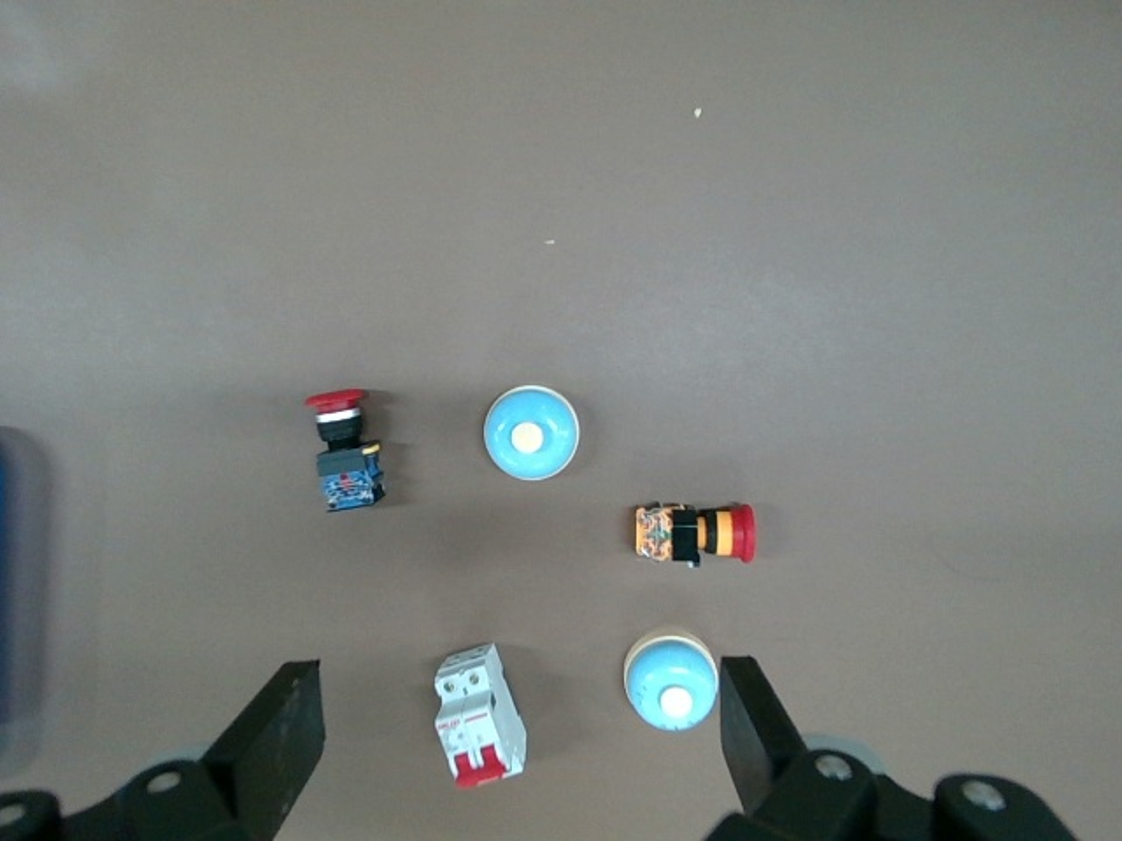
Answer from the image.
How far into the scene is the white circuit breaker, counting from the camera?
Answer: 418 millimeters
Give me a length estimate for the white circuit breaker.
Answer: 84 millimeters
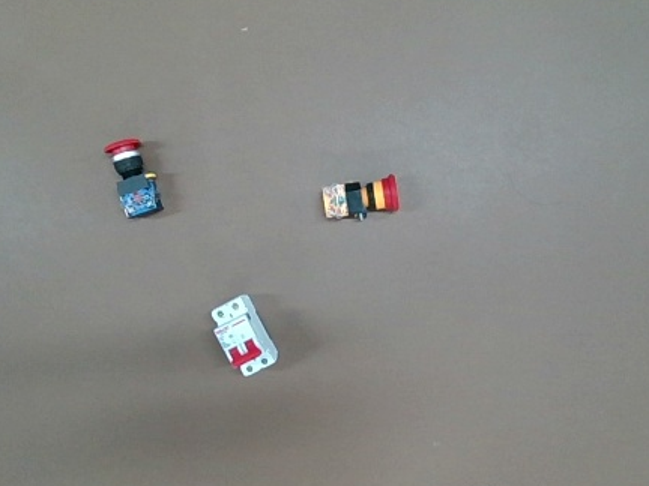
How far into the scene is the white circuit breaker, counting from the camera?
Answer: 576 millimeters
